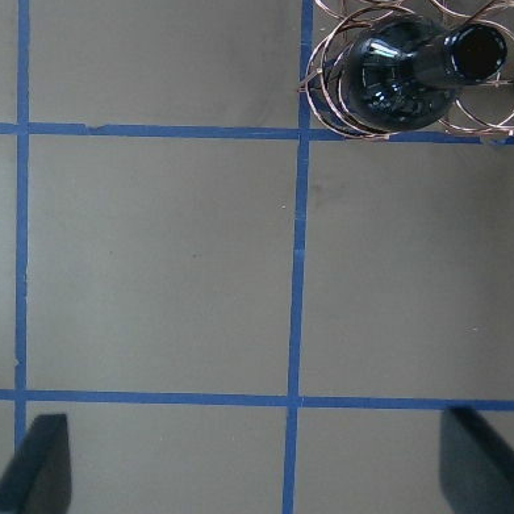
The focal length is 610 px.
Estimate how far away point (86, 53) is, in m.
0.522
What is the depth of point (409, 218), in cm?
53.4
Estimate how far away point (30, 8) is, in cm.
51.9
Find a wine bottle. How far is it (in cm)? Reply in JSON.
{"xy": [402, 72], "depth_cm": 34.5}
